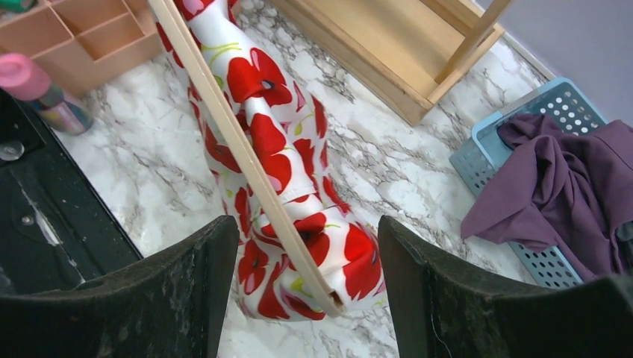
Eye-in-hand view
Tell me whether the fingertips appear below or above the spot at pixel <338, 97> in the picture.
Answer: below
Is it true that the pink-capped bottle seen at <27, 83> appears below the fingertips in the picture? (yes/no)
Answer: no
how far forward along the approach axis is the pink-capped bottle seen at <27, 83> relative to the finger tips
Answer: ~22.0 cm
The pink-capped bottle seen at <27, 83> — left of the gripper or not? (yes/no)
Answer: yes
